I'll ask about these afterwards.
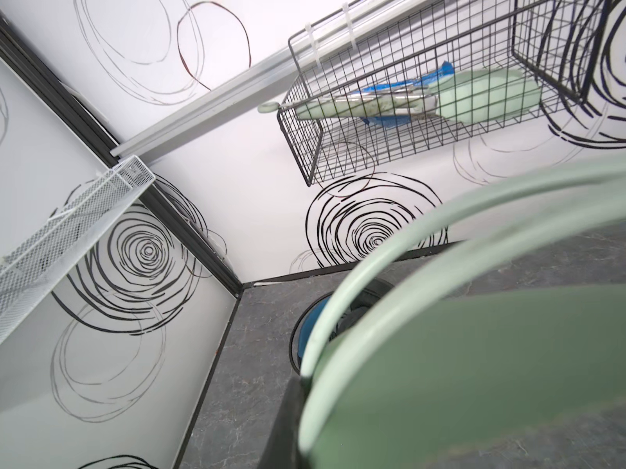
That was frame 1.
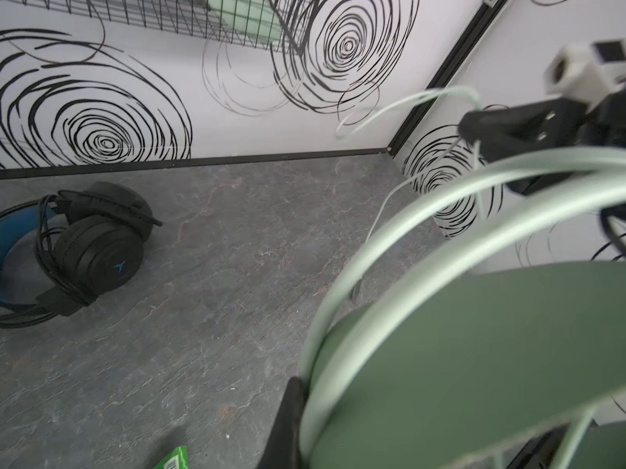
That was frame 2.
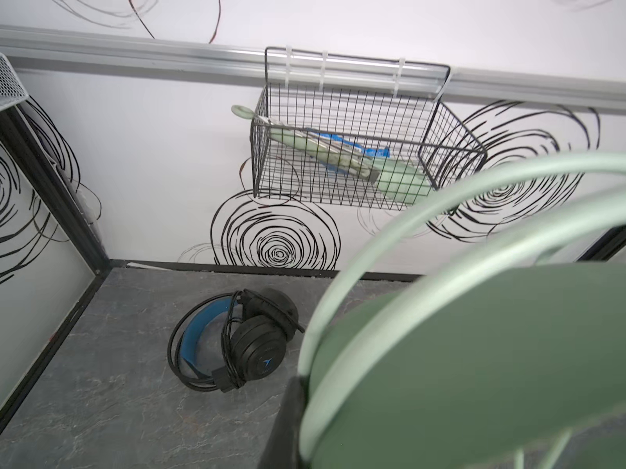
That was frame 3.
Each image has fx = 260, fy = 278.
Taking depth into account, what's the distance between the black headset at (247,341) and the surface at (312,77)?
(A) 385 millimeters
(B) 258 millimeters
A

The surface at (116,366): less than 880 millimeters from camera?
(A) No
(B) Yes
B

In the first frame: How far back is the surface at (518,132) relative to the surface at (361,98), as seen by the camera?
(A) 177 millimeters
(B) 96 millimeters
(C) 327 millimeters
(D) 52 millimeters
A

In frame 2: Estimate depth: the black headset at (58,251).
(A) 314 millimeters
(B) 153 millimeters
A

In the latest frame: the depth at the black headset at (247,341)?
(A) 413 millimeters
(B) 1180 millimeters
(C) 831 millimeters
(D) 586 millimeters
A

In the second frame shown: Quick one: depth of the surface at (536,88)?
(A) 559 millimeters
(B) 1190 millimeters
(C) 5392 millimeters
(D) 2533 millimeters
A

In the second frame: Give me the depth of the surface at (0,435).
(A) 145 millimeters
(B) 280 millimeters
B

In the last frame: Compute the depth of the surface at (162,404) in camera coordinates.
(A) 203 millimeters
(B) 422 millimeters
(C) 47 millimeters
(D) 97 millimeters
B

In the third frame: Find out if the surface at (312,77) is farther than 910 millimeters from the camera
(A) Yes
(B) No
B

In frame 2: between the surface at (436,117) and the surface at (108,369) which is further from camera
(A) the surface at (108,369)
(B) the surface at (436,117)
B

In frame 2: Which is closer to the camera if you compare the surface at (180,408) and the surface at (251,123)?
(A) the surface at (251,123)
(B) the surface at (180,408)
B

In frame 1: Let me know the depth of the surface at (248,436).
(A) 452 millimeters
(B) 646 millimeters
A

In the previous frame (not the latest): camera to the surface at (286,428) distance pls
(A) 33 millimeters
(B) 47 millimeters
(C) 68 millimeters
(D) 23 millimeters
C

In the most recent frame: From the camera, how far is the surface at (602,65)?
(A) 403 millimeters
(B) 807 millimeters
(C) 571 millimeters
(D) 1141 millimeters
A

